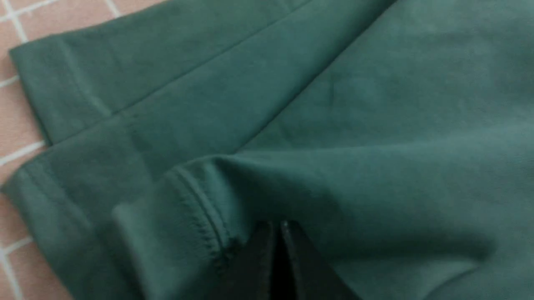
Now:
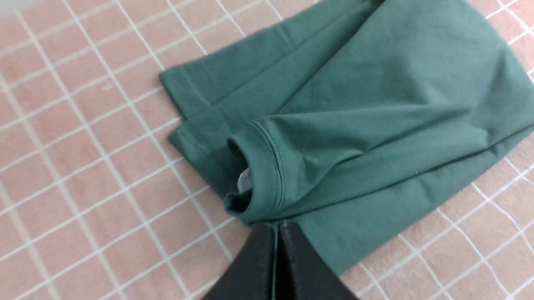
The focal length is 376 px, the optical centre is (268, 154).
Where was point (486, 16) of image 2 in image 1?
out of view
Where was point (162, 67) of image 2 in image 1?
[23, 38]
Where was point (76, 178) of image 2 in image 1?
out of view
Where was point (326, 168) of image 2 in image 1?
out of view
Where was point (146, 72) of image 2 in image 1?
out of view
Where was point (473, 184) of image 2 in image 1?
out of view
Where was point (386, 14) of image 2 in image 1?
out of view
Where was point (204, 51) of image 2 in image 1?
[115, 11]
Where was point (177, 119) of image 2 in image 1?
[36, 145]
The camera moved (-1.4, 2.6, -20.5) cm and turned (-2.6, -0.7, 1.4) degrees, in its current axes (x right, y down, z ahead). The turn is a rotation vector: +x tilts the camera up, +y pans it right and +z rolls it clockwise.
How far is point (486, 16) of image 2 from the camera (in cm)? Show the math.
Same point in image 1: out of view, so can't triangulate
Depth ≈ 44.8 cm
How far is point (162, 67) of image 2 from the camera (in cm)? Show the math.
Same point in image 1: (23, 38)
Lens distortion: small
Corrected for the turn = (23, 38) rotated by (2.6, 0.7, -1.4) degrees = (23, 26)
Parallax in x = 23 − 162 = -139 px
Pixels from centre = 23 − 268 = -245 px
Depth = (focal length × move right − pixels from centre × move ahead) ÷ parallax = (376 × (-1.4) − (-245) × (-20.5)) ÷ (-139) = (-526.4 − 5022.5) ÷ (-139) = -5548.9 ÷ (-139) = 39.9 cm
